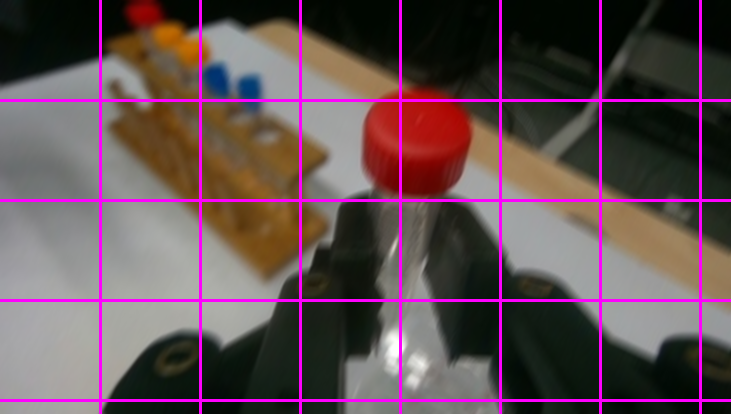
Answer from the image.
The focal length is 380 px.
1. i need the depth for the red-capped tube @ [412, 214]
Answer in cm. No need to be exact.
Roughly 8 cm.
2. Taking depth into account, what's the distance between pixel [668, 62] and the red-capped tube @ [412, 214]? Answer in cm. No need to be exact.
Roughly 165 cm.
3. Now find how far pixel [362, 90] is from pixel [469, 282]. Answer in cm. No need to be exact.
Roughly 45 cm.
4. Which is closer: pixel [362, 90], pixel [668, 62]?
Pixel [362, 90].
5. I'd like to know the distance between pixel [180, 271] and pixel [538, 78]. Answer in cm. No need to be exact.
Roughly 190 cm.
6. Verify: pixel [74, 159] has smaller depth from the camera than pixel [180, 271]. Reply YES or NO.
NO.
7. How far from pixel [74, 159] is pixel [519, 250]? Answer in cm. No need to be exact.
Roughly 41 cm.
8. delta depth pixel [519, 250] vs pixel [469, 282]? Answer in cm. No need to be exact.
Roughly 24 cm.
